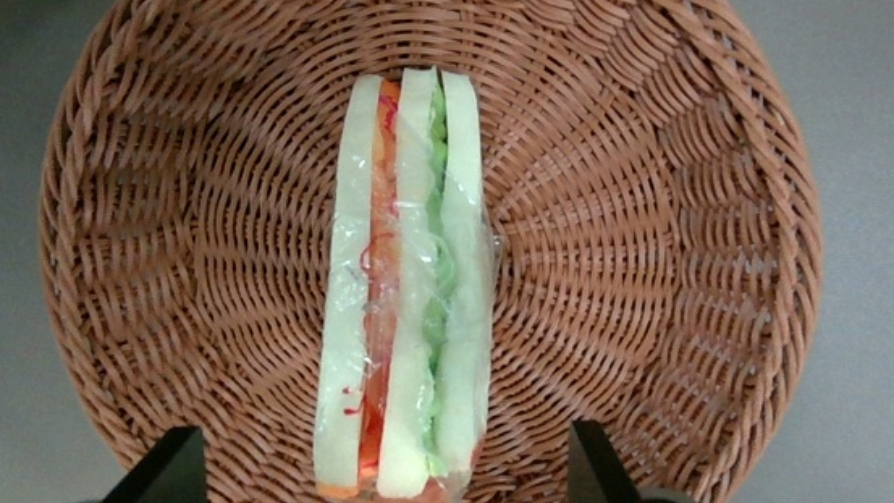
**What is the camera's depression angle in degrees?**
74 deg

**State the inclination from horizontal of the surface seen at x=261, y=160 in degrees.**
2 deg

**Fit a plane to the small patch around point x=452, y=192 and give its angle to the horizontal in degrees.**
47 deg

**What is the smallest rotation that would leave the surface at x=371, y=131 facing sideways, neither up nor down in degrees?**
43 deg

